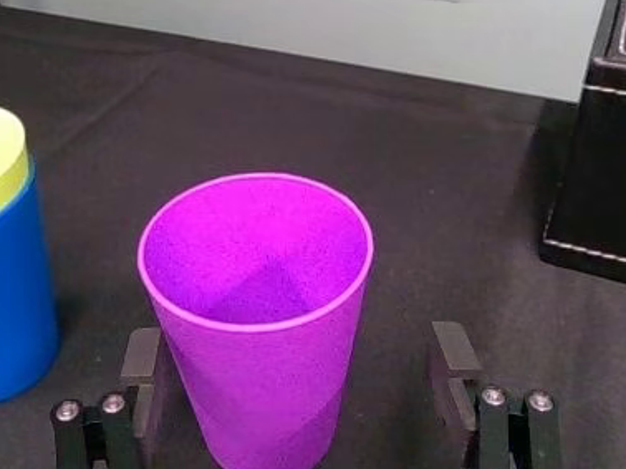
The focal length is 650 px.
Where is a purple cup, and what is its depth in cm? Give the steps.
Location: (254, 261)
Edges: (212, 454), (271, 175)
Apparent size = √((271 - 212)² + (454 - 175)²) = 285 px
Real size ≈ 8.9 cm
Depth = focal length × real size / apparent size = 650 × 8.9 / 285 = 20.3 cm
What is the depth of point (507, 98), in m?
0.39
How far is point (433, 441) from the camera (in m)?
0.21
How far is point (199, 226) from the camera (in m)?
0.20
